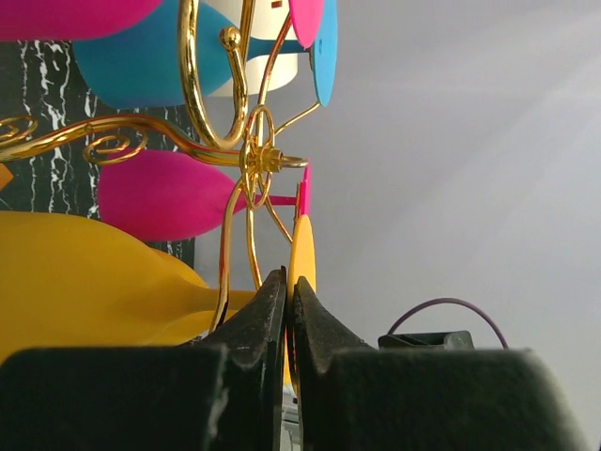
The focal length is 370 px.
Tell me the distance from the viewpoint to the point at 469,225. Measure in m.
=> 0.762 meters, roughly.
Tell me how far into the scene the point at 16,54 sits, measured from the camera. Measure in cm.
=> Around 38.5 centimeters.
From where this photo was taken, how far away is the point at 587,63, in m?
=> Approximately 0.695 meters.
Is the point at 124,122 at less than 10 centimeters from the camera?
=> no
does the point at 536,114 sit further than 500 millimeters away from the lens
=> yes
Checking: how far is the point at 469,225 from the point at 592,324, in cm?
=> ~30.9 centimeters
